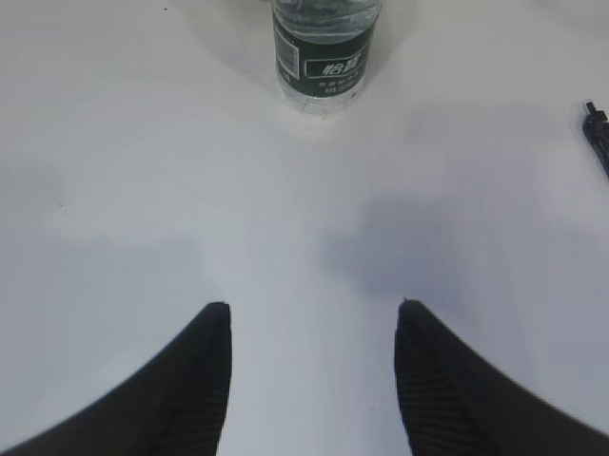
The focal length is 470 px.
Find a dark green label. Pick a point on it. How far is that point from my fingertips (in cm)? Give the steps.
Where the fingertips would meet: at (313, 335), depth ≈ 12.0 cm
Dark green label: at (320, 70), depth ≈ 27.5 cm
Forward = object depth - fingertip depth = 27.5 - 12.0 = 15.5 cm
Right of the fingertips ≈ 0.7 cm
Down from the fingertips ≈ -11.5 cm
Total distance = √(forward² + right² + down²) = √(15.5² + 0.7² + (-11.5)²) = 19.3 cm
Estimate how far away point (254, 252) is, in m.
0.301
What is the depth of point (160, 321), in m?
0.288
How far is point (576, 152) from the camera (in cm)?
32.3
